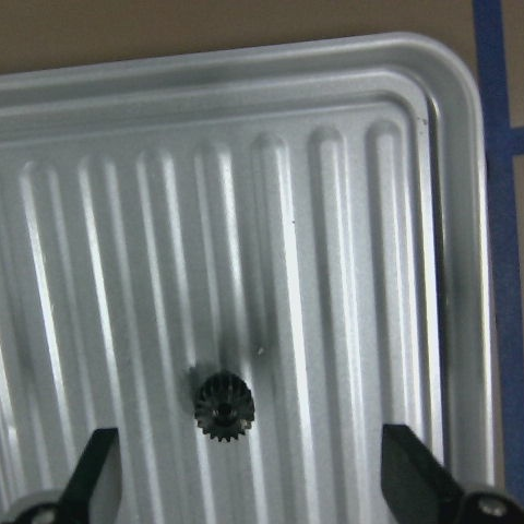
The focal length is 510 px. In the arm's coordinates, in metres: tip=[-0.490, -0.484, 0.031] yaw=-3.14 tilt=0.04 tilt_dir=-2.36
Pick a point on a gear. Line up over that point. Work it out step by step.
Gear: pixel (224, 404)
Going straight down, the gripper lands at: (242, 421)
Offset right in the image ≈ -0.007 m
Offset up in the image ≈ 0.006 m
Image right, in the arm's axes = (cos(yaw), sin(yaw)) = (cos(-3.14), sin(-3.14)) = (-1.000, -0.002)
Image up, in the arm's axes = (-sin(yaw), cos(yaw)) = (0.002, -1.000)
Move = offset right × image right + offset up × image up = -0.007 × (-1.000, -0.002) + 0.006 × (0.002, -1.000) = (0.007, -0.006) m
Target = tip + move = (-0.490, -0.484) + (0.007, -0.006) = (-0.483, -0.490) m
Distance to move = √(0.007² + (-0.006)²) = 0.009 m
Already lined up (within 0.02 m)? 0.009 < 0.02, so yes
